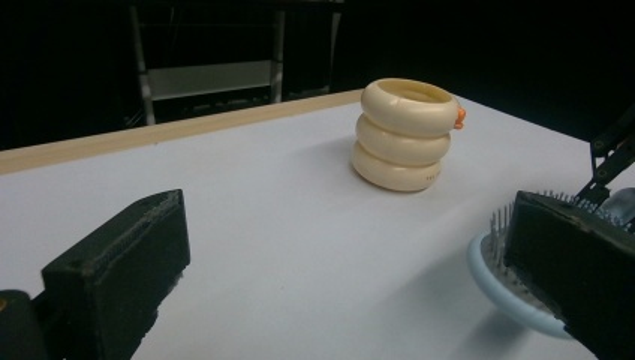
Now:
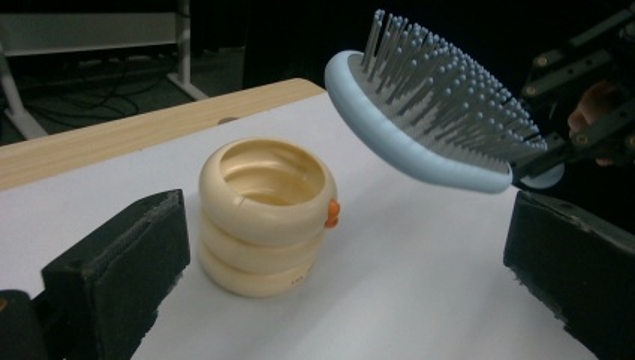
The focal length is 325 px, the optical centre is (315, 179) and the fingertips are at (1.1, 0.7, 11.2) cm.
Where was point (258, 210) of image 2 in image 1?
[409, 107]
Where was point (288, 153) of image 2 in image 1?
[418, 87]
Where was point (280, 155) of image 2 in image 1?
[413, 87]
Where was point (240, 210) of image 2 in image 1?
[396, 108]
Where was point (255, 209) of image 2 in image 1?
[407, 106]
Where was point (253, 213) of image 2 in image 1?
[406, 109]
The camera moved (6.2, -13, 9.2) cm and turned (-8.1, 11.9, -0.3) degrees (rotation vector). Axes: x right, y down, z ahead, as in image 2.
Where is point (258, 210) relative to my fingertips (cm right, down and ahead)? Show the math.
Same point in image 1: (409, 107)
Lens distortion: small
Corrected for the turn = (409, 107) rotated by (8.1, -11.9, 0.3) degrees = (342, 61)
Parallax in y = 61 - 210 = -149 px
Pixels from centre = 61 - 179 = -118 px
Depth = (focal length * move down - pixels from centre * move ahead) / parallax = (325 * (-13) - (-118) * 9.2) / (-149) = (-4225 - (-1085.6)) / (-149) = -3139.4 / (-149) = 21.1 cm
Right of the camera = (x - centre x) * depth / focal length = (258 - 315) * 21.1 / 325 = -3.7 cm
Down from the camera = (y - centre y) * depth / focal length = (210 - 179) * 21.1 / 325 = 2.0 cm
From the fingertips = (right, down, depth) - fingertips = (-3.7, 2.0, 21.1) - (1.1, 0.7, 11.2) = (-4.8, 1.3, 9.9) cm
Between the fingers? no
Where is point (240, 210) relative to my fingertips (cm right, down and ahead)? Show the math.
Same point in image 1: (396, 108)
Lens distortion: small
Corrected for the turn = (396, 108) rotated by (8.1, -11.9, 0.3) degrees = (329, 61)
Parallax in y = 61 - 210 = -149 px
Pixels from centre = 61 - 179 = -118 px
Depth = (focal length * move down - pixels from centre * move ahead) / parallax = (325 * (-13) - (-118) * 9.2) / (-149) = (-4225 - (-1085.6)) / (-149) = -3139.4 / (-149) = 21.1 cm
Right of the camera = (x - centre x) * depth / focal length = (240 - 315) * 21.1 / 325 = -4.9 cm
Down from the camera = (y - centre y) * depth / focal length = (210 - 179) * 21.1 / 325 = 2.0 cm
From the fingertips = (right, down, depth) - fingertips = (-4.9, 2.0, 21.1) - (1.1, 0.7, 11.2) = (-6.0, 1.3, 9.9) cm
Between the fingers? no
